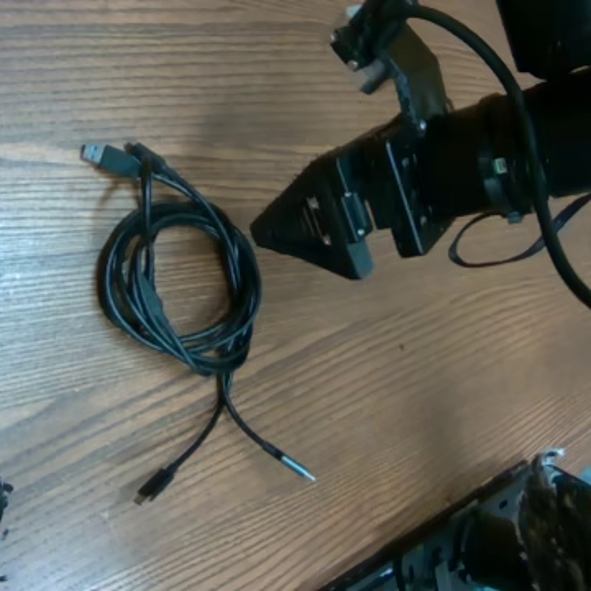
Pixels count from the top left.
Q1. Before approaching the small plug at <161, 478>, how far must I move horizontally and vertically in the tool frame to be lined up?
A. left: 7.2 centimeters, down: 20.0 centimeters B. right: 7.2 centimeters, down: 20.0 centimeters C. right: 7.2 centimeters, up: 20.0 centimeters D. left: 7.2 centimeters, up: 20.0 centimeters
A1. A.

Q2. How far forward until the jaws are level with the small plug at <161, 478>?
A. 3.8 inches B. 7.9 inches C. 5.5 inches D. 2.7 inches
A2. B.

